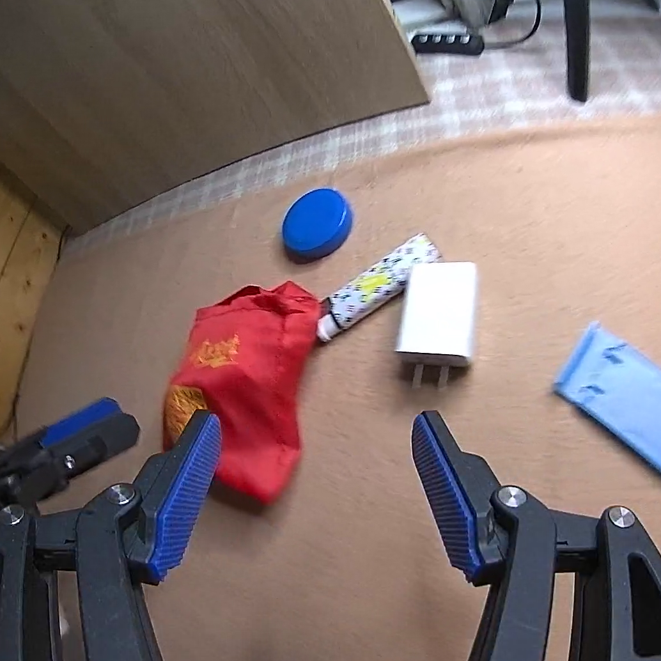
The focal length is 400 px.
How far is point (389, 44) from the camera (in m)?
0.226
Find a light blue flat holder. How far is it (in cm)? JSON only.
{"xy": [633, 406], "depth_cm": 12.6}
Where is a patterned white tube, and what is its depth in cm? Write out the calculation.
Location: (377, 285)
Edges: (362, 271), (385, 304)
Span in the image = sqrt((385 - 362)^2 + (304 - 271)^2) = 40 px
True span ≈ 2.3 cm
Distance from the camera = focal length * true span / span in the image = 400 * 2.3 / 40 = 23.0 cm
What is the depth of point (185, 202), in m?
0.389
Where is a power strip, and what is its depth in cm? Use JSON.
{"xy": [447, 43], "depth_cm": 26.3}
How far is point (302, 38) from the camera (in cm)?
23.6
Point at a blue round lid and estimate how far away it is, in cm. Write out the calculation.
Location: (318, 224)
Edges: (282, 241), (350, 207)
Span in the image = sqrt((350 - 282)^2 + (241 - 207)^2) = 76 px
True span ≈ 5.1 cm
Distance from the camera = focal length * true span / span in the image = 400 * 5.1 / 76 = 26.8 cm
